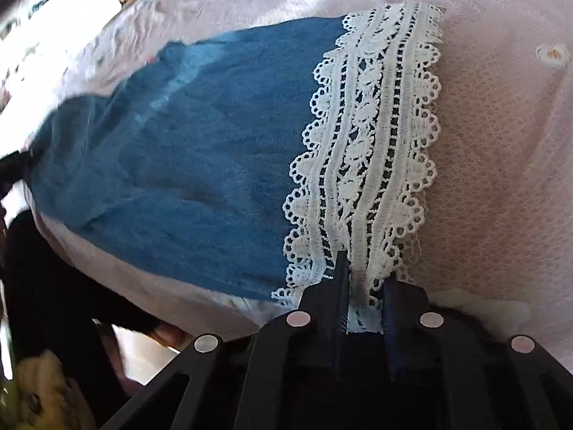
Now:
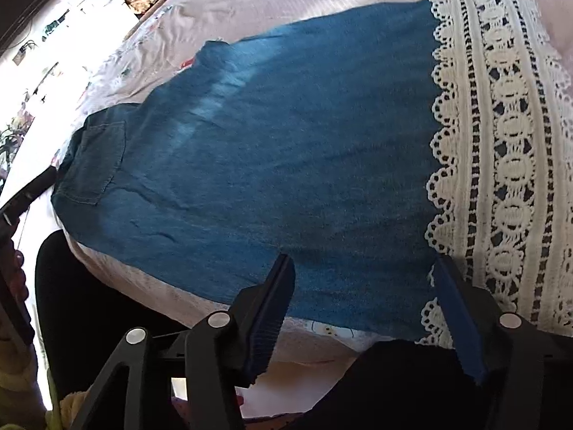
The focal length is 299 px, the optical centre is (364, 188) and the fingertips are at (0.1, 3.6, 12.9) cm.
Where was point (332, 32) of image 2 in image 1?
[265, 41]
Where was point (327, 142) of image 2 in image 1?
[231, 130]
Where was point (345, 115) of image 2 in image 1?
[250, 109]
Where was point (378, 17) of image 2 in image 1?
[304, 29]
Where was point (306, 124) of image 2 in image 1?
[221, 116]
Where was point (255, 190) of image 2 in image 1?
[181, 168]
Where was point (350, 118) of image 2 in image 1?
[252, 111]
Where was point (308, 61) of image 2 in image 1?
[239, 64]
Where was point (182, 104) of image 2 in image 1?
[140, 96]
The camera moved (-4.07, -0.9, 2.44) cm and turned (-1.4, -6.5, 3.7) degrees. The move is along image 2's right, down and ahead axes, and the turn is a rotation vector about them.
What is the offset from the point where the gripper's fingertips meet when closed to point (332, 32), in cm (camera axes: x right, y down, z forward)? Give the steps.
Same point in image 1: (265, 41)
Lens distortion: too large to triangulate
Depth by eye ≈ 18.6 cm
Right of the camera ≈ -2.2 cm
Down from the camera ≈ -10.8 cm
From the fingertips = (right, down, depth) − fingertips = (-2.2, -10.8, 18.6) − (0.1, 3.6, 12.9) = (-2.3, -14.4, 5.7) cm
Between the fingers? no
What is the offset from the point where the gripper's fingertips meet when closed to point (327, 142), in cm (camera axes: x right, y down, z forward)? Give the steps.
Same point in image 1: (231, 130)
Lens distortion: too large to triangulate
Depth by eye ≈ 15.0 cm
Right of the camera = (x − centre x) × depth ÷ focal length = (327 − 364) × 15.0 ÷ 299 = -1.9 cm
Down from the camera = (y − centre y) × depth ÷ focal length = (142 − 188) × 15.0 ÷ 299 = -2.3 cm
From the fingertips = (right, down, depth) − fingertips = (-1.9, -2.3, 15.0) − (0.1, 3.6, 12.9) = (-2.0, -5.9, 2.1) cm
Between the fingers? no
